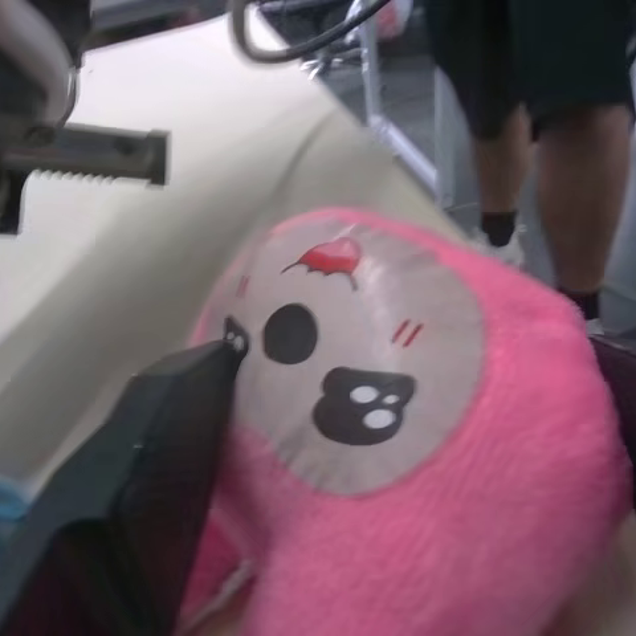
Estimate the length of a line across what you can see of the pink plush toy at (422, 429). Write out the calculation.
Real span: about 6.0 cm
Edges: (233, 419), (619, 440)
Apparent span = sqrt((619 - 233)^2 + (440 - 419)^2) = 387 px
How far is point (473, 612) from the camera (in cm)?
6.8
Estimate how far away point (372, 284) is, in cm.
8.9
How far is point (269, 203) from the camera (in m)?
0.249
